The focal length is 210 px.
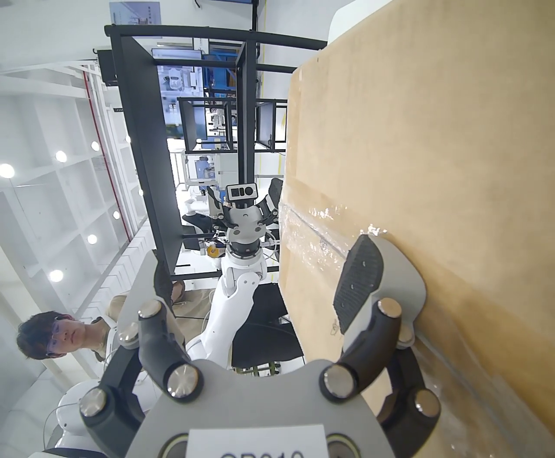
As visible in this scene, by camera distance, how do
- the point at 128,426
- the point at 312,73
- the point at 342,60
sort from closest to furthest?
1. the point at 128,426
2. the point at 342,60
3. the point at 312,73

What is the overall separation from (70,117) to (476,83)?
19.610ft

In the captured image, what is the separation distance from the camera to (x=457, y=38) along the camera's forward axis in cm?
6.0

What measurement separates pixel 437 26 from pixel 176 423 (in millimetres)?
146

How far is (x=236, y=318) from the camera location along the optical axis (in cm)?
50.4

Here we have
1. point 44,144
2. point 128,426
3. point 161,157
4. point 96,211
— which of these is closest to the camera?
point 128,426

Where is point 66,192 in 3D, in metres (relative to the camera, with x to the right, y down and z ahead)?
(-3.934, -0.706, 3.849)

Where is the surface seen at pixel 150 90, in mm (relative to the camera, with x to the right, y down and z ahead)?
(-386, -441, 640)

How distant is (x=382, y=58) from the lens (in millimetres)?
91

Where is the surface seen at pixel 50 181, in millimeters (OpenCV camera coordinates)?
(-3967, -866, 3530)

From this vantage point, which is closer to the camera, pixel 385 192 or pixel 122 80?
pixel 385 192

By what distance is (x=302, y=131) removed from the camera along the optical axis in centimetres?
18.1

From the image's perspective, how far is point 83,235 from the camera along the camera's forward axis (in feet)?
13.837

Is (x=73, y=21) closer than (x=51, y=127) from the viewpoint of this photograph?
Yes

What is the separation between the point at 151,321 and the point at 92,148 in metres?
6.051

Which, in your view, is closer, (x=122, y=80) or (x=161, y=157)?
(x=122, y=80)

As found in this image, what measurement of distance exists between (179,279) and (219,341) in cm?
37.5

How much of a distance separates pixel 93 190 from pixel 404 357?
5.956m

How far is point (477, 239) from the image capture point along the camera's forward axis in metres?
0.060

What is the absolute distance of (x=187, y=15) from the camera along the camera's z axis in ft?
7.591

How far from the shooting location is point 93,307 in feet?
12.379

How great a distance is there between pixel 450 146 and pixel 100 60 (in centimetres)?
389.9

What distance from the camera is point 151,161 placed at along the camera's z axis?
643 millimetres
